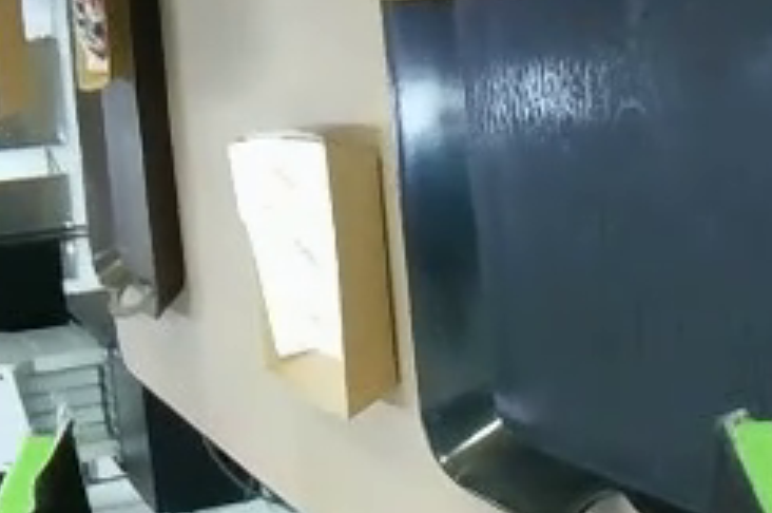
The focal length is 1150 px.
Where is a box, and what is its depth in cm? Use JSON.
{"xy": [311, 188], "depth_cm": 60.5}
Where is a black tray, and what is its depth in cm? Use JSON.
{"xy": [697, 188], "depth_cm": 34.7}
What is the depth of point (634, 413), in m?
0.39
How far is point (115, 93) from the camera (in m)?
1.08
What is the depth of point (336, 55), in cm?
60.4
